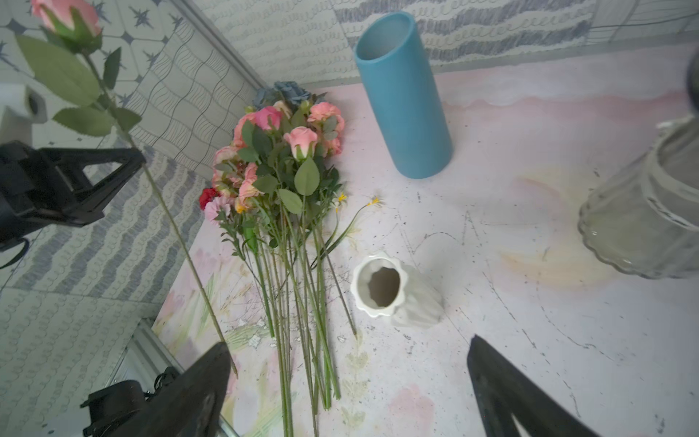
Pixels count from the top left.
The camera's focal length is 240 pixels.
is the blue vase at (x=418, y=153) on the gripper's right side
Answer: Yes.
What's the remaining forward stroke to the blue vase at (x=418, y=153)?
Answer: Around 299 mm.
